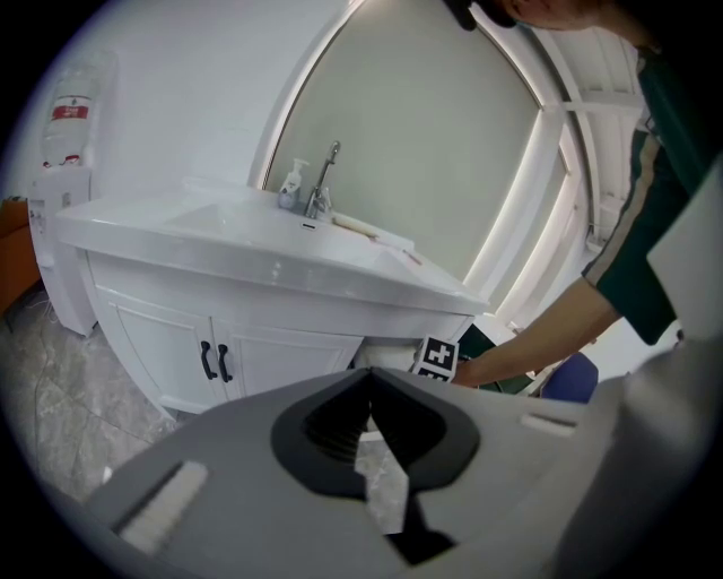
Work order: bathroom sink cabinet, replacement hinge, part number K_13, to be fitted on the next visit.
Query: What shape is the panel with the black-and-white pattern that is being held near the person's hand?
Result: Roughly square
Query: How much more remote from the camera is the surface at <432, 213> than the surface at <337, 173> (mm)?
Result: About 247 millimetres.
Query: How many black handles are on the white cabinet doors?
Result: There are two black handles.
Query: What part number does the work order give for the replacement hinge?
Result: The part number for the replacement hinge is K_13.
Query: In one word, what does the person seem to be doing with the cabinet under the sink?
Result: Opening
